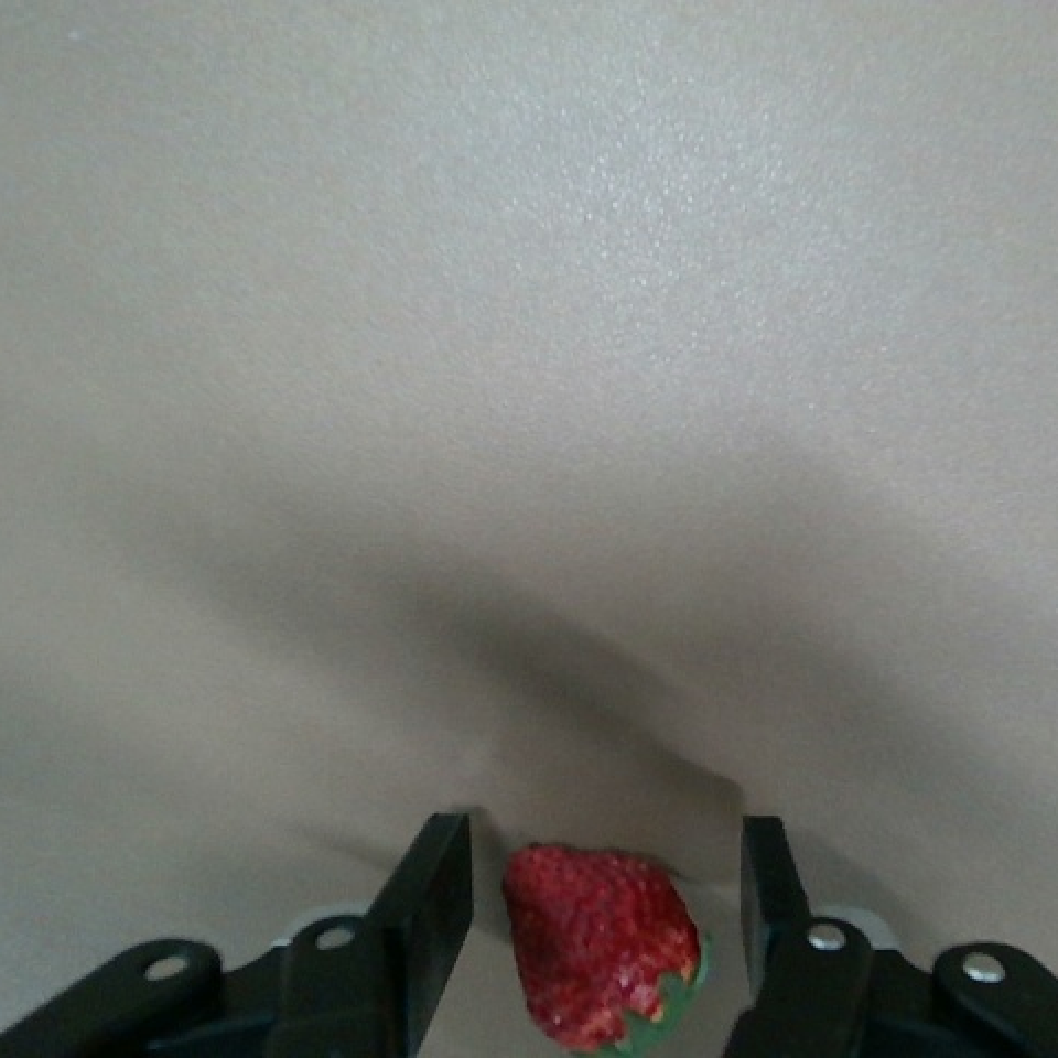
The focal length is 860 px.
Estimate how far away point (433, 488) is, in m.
0.15
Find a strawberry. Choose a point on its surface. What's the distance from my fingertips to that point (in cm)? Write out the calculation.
Where the fingertips would meet: pixel (603, 861), depth ~ 16.4 cm
Strawberry: pixel (609, 953), depth ~ 14.2 cm
Forward = object depth - fingertip depth = 14.2 - 16.4 = -2.2 cm
Right of the fingertips ~ 0.2 cm
Down from the fingertips ~ 0.7 cm
Straight-line distance = sqrt(forward**2 + right**2 + down**2) = sqrt((-2.2)**2 + 0.2**2 + 0.7**2) = 2.3 cm
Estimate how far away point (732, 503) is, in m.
0.15
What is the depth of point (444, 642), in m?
0.15
